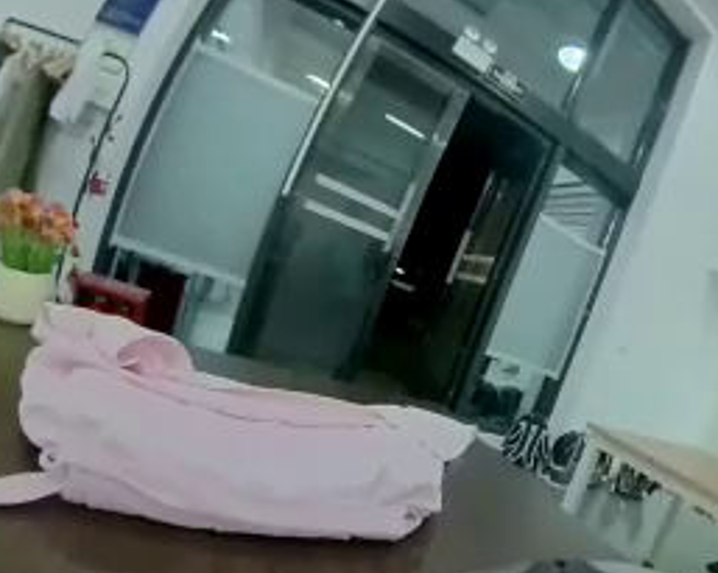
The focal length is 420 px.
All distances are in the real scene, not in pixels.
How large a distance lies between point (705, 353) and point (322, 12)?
4543mm

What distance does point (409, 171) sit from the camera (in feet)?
9.552

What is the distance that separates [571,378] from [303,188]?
255.9 centimetres

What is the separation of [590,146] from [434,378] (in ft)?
7.578

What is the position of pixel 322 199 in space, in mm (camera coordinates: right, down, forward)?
(-239, -545, 2852)

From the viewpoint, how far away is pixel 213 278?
284.2 cm

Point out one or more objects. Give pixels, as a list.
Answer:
- folded pink cloth garment (222, 445)

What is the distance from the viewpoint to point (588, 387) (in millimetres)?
3064

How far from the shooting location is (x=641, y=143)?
128.33 inches

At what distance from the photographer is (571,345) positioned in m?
3.345

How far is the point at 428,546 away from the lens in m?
0.407

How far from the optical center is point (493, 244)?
3.246 meters

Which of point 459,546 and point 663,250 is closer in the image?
point 459,546

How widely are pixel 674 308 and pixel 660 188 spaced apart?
1162 mm

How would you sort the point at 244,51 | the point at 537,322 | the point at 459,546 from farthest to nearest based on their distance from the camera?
the point at 537,322 > the point at 244,51 > the point at 459,546

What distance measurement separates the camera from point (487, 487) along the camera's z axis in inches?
23.50

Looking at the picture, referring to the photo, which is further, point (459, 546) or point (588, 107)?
point (588, 107)

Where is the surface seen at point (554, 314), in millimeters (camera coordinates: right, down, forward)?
(1614, 213, 3312)
